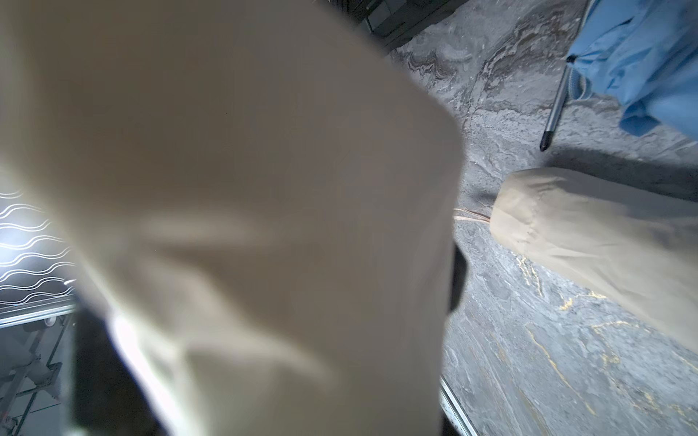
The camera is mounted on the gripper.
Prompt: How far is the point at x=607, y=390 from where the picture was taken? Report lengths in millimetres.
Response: 185 mm

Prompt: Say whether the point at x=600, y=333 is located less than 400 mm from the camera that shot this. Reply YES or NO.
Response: YES

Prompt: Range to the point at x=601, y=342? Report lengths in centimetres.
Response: 18.5 cm

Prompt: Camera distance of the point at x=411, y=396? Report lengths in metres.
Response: 0.060 m

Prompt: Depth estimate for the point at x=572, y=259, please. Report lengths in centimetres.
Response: 15.9 cm

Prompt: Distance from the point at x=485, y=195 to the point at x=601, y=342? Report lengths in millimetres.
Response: 138 mm

